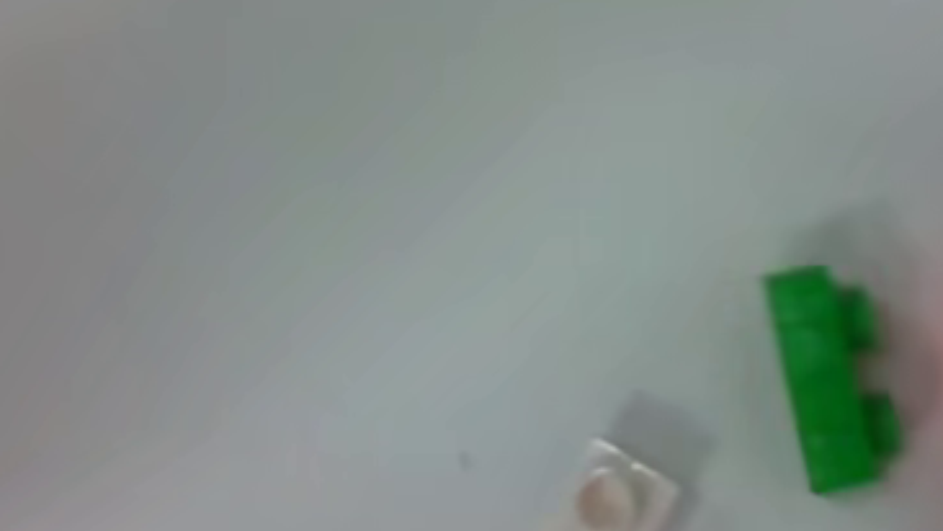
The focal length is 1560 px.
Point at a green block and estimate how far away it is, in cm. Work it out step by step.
Pixel: (825, 320)
Edge pixels: (812, 269), (861, 483)
Size in pixels = √((861 - 812)² + (483 - 269)²) = 220 px
Physical size ≈ 3.1 cm
Depth = focal length · physical size / size in pixels = 1560 · 3.1 / 220 = 22.0 cm
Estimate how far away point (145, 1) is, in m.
0.272
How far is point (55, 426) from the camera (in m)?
0.262
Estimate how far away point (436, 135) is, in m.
0.255
